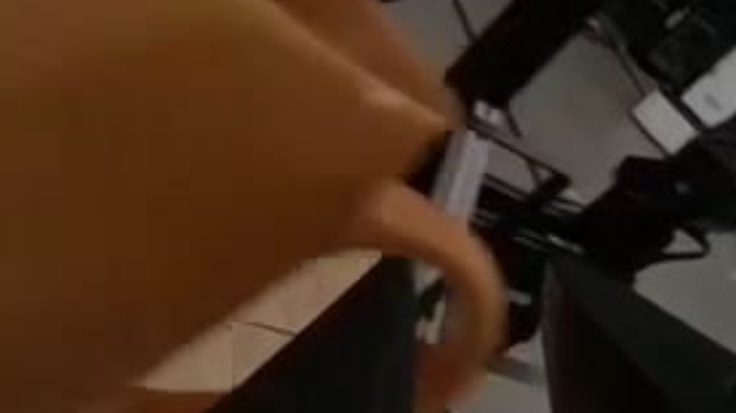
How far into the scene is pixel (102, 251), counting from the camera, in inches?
3.5 inches.
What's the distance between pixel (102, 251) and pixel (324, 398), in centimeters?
3.3 centimeters.
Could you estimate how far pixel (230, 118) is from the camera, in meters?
0.084 meters.
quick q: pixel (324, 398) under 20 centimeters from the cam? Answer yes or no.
Yes.
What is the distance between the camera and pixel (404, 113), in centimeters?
9.5 centimeters.
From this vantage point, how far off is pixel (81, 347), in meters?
0.097 meters.
